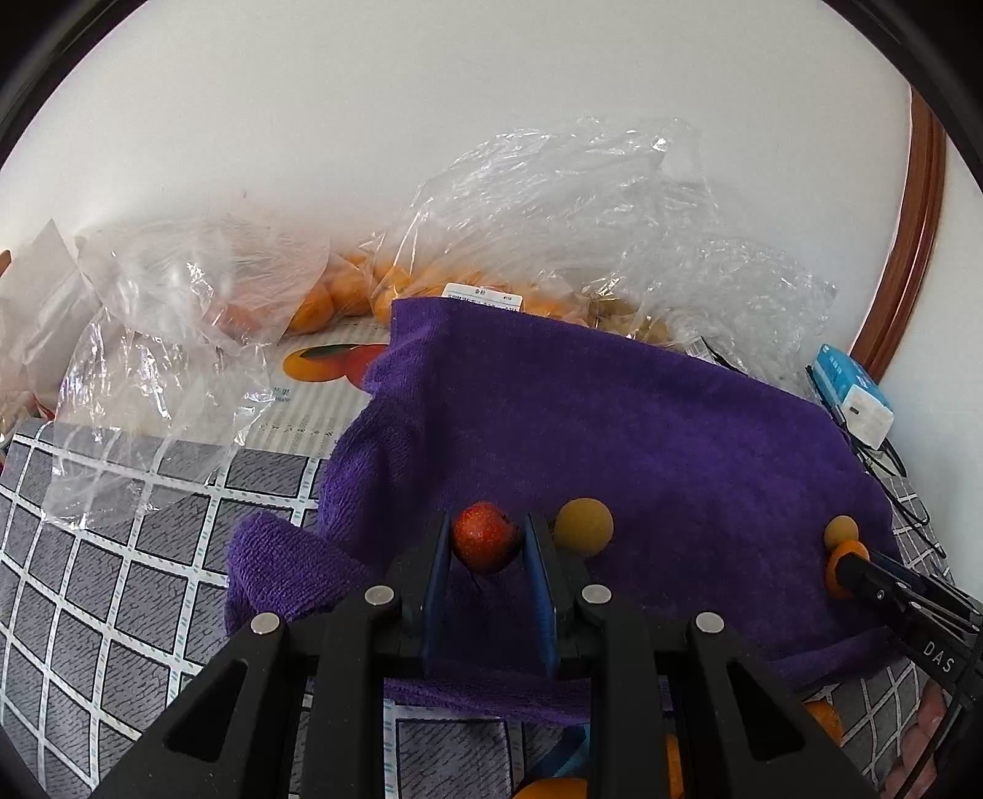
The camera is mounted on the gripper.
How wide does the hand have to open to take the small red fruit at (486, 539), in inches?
Approx. 0.8 in

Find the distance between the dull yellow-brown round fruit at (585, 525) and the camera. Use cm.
Approx. 13.8 cm

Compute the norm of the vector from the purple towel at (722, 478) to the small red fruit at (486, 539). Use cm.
Approx. 16.6 cm

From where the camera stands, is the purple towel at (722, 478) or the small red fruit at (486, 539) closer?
The small red fruit

